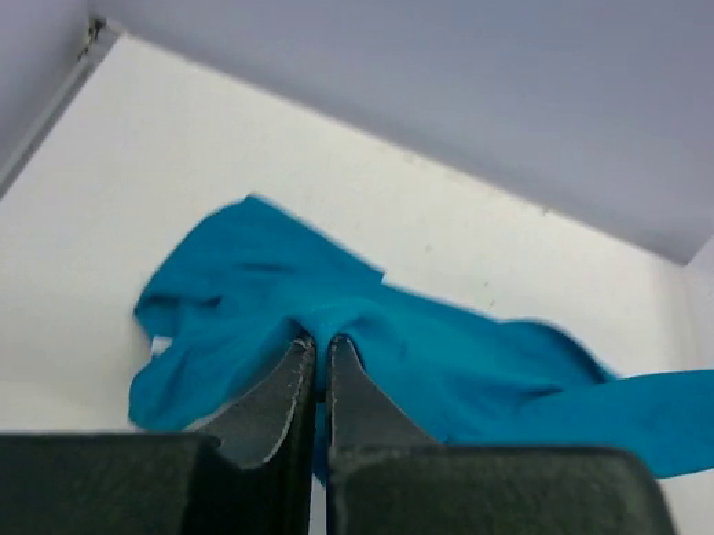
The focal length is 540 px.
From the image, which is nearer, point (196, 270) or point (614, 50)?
point (196, 270)

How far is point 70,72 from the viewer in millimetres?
662

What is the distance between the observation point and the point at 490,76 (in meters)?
0.69

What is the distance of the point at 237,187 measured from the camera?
649mm

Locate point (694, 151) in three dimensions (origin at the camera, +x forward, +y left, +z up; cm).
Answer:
(72.9, -45.8, 15.7)

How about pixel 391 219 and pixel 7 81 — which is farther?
pixel 391 219

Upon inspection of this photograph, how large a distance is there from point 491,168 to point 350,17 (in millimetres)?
304

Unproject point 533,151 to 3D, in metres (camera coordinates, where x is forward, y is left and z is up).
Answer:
(0.769, -0.251, 0.165)

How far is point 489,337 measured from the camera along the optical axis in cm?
63.6

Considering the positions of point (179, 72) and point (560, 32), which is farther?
point (179, 72)

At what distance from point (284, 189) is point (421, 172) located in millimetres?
215

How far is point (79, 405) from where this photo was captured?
46.8 centimetres

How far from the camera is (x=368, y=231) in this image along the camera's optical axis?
2.248ft

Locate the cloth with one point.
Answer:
(451,367)

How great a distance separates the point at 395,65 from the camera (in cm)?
69.4

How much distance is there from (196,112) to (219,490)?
0.71 meters

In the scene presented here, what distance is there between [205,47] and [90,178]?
0.25 meters

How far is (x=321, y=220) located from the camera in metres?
0.67
